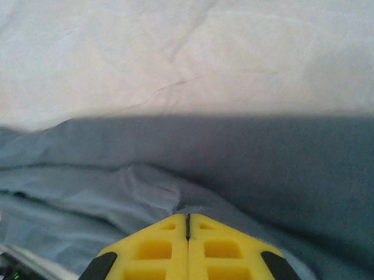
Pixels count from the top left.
fingertips to the grey fabric near (263, 158): 7cm
